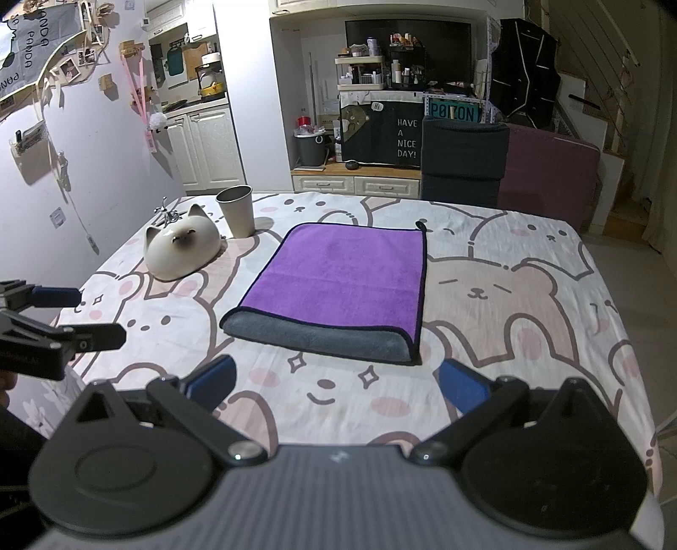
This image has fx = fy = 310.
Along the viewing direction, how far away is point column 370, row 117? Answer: 2011 millimetres
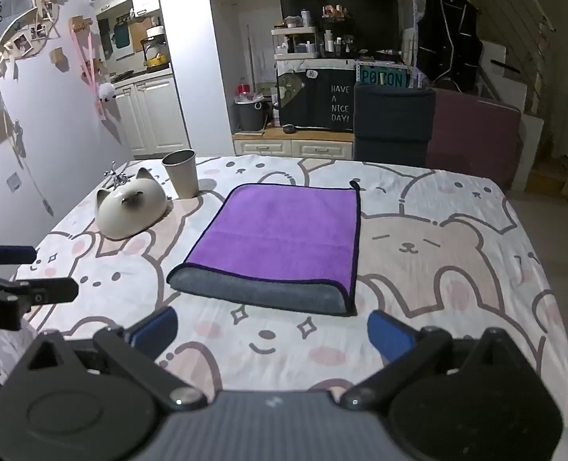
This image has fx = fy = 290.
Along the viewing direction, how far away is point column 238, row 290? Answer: 444 millimetres
